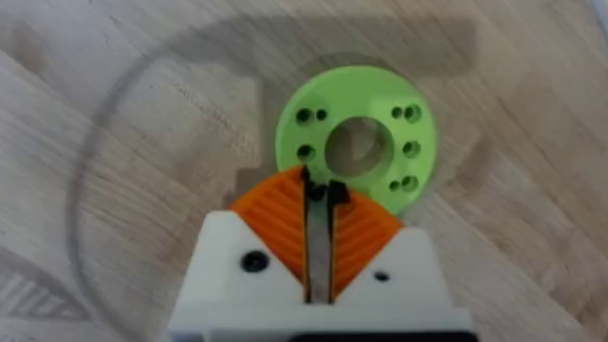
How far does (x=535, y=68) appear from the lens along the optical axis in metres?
0.221

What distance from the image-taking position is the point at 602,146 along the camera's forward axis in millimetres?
239

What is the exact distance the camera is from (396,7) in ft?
0.672

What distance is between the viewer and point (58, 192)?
0.692 feet

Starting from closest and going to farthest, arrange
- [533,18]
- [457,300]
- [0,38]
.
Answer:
1. [0,38]
2. [533,18]
3. [457,300]

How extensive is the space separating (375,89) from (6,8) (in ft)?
0.604

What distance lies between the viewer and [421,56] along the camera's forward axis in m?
0.213

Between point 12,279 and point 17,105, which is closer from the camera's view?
point 17,105

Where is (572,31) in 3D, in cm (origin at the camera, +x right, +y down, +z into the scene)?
(15.6, -8.1, 21.8)

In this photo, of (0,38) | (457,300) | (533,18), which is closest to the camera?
(0,38)

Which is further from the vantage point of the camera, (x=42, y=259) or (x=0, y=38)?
(x=42, y=259)

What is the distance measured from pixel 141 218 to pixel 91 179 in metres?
0.033

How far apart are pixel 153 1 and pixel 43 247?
0.148 metres

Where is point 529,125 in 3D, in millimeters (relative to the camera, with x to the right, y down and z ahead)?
(137, -28, 230)

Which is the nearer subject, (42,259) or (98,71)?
(98,71)

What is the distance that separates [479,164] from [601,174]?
0.281 feet

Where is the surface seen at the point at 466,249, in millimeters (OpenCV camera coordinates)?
(105, 51, 247)

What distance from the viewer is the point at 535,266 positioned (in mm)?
256

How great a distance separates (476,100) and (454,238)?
8.8 centimetres

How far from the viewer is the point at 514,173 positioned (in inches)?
9.34

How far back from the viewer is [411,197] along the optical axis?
0.713 feet

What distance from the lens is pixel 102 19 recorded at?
0.629ft

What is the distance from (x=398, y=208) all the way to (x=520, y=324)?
13.9 centimetres
